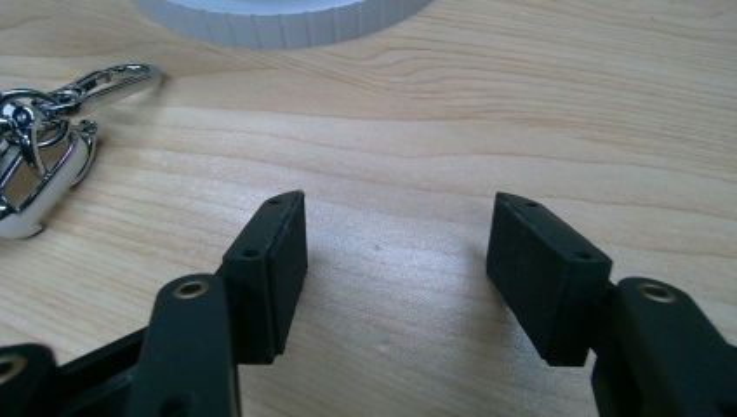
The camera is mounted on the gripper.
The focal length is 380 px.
Of the two, the point at (378,195) and the point at (68,54), which one is farther back? Format: JSON
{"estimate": "point at (68,54)"}
distance camera the point at (174,58)
Report lengths in meters. Format: JSON
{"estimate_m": 0.151}
How far is it from the point at (454,294) over to the point at (378,195) (meters)? Format: JSON
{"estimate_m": 0.038}
If you stretched a string from the point at (68,54) straight to the point at (305,365), how long would it be (meters)? Format: JSON
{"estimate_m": 0.157}
I'm wondering how far the point at (174,58) is from the point at (19,84). Report lengths in meters. Format: JSON
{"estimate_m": 0.057}
please estimate depth for the point at (87,96)
Report lengths in meters. Format: JSON
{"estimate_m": 0.120}
Could you estimate how much farther the point at (19,84) is from the camera than the point at (305,365) (meters)? Format: JSON
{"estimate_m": 0.048}
